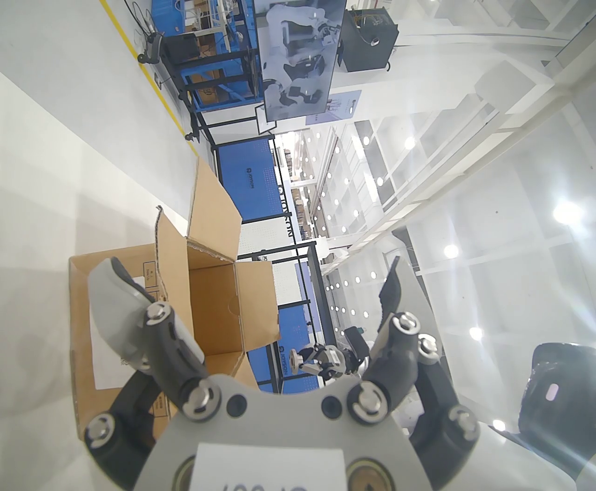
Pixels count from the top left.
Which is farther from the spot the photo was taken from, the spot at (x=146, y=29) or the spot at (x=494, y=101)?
spot at (x=494, y=101)

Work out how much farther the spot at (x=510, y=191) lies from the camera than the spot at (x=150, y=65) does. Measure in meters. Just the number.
1.7

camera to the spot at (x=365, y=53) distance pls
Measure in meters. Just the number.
2.7

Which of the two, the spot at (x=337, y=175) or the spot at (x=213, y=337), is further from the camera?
spot at (x=337, y=175)

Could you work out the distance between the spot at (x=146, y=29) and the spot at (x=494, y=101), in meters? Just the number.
4.5

